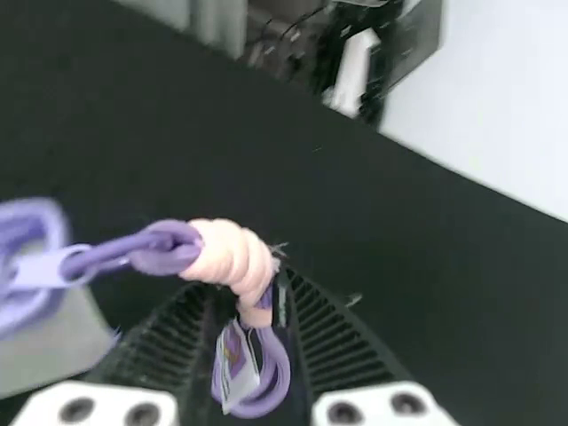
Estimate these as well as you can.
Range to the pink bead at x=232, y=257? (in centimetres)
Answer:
11.4
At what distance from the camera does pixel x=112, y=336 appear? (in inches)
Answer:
10.8
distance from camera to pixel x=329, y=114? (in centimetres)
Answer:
38.7
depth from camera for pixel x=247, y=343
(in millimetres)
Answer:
132
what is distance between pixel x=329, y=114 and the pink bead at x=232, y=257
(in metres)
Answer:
0.298
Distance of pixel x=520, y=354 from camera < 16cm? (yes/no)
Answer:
No.
